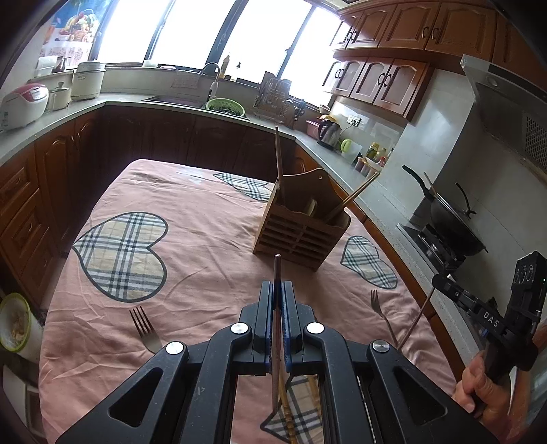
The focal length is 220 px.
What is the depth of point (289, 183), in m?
0.421
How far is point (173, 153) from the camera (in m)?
1.364
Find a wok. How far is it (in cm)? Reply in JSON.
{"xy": [447, 221], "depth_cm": 63.7}
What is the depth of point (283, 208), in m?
0.385
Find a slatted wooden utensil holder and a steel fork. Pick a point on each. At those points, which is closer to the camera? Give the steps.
Slatted wooden utensil holder: pixel (304, 239), depth ≈ 42.4 cm
Steel fork: pixel (149, 336), depth ≈ 23.3 cm
Comparison: 23.3 < 42.4
Answer: steel fork
